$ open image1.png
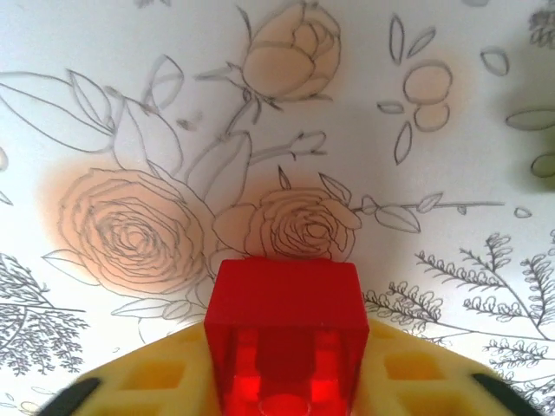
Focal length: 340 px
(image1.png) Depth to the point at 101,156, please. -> 2.9 inches.
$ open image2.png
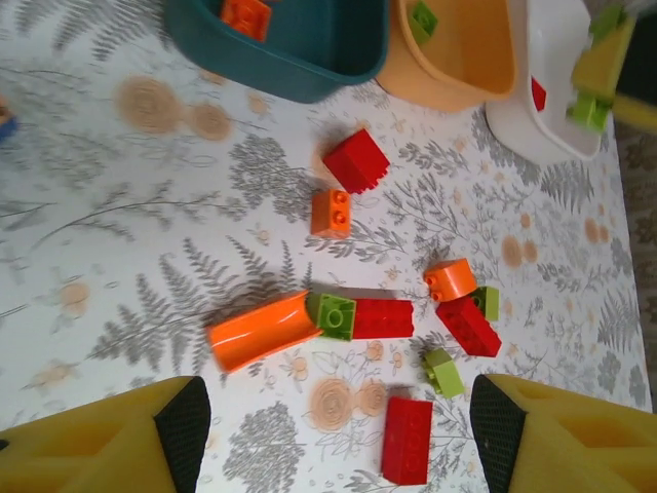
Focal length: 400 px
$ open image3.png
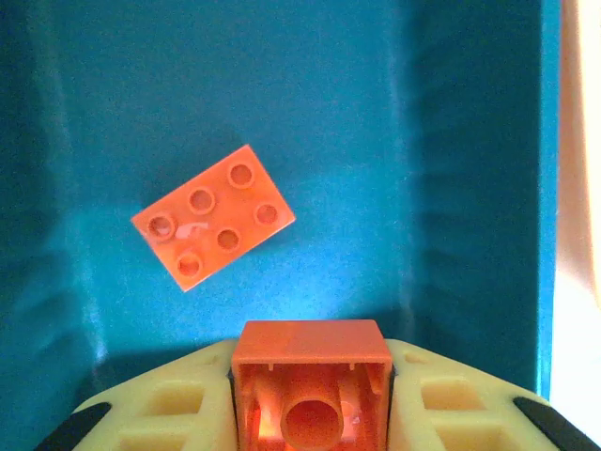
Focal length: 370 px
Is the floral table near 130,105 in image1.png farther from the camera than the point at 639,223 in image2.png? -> No.
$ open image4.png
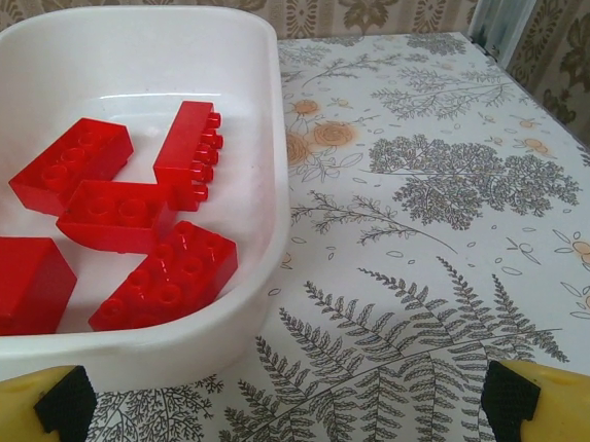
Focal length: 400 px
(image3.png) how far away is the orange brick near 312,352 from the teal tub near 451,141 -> 3.8 inches.
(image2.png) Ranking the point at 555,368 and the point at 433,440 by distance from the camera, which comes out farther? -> The point at 555,368.
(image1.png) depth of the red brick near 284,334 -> 2.7 inches.
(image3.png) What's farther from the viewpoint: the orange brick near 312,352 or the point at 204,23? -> The point at 204,23.
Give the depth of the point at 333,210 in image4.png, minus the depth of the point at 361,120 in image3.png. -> 3.4 inches.
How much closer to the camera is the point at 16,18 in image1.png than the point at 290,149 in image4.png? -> 8.3 inches.
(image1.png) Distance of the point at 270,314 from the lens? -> 2.8 inches.
